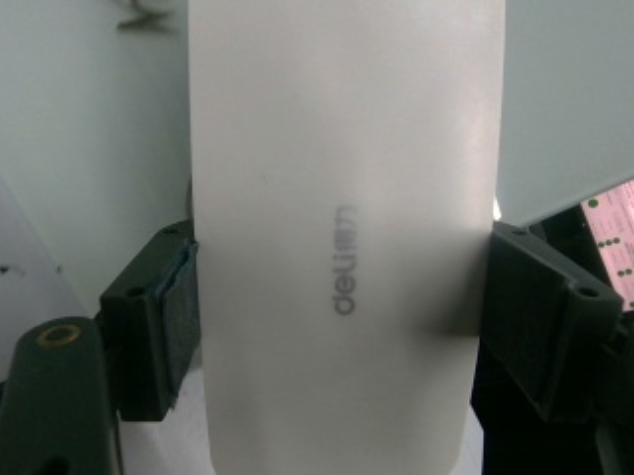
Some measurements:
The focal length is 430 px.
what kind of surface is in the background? it's mostly plain, pale grey-white surfaces.
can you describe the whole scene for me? a pale, smooth object marked deli fills the middle of the view, with a black gripper jaw on each side of it. behind it are plain light surfaces, with a small blurry dark thing at the top left. on the right edge there's a bit of something pink with dark green spots next to a dark area.
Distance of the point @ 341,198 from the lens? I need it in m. 0.085
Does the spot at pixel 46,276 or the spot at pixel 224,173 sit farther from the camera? spot at pixel 46,276
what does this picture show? a smooth white object with rounded corners and a deli logo, sitting between two black gripper jaws.
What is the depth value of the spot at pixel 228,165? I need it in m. 0.084
